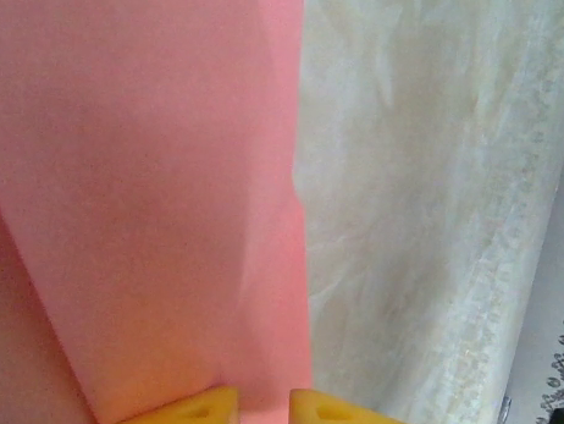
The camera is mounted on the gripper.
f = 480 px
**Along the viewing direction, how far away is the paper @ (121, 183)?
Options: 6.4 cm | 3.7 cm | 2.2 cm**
6.4 cm

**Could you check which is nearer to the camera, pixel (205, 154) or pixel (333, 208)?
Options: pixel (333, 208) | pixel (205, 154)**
pixel (205, 154)

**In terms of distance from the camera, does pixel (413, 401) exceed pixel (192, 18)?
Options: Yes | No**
Yes

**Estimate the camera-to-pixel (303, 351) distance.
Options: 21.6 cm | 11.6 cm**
11.6 cm

